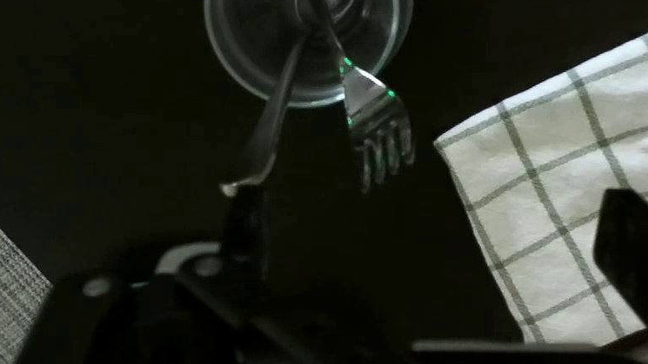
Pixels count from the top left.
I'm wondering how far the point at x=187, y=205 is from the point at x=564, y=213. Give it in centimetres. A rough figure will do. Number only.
21

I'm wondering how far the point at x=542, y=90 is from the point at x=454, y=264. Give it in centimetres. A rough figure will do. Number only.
11

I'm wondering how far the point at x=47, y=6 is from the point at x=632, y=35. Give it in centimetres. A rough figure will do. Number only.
31

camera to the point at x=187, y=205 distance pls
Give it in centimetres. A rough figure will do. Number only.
37

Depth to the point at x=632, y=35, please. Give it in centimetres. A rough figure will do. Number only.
31

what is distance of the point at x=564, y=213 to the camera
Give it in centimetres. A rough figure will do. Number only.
34

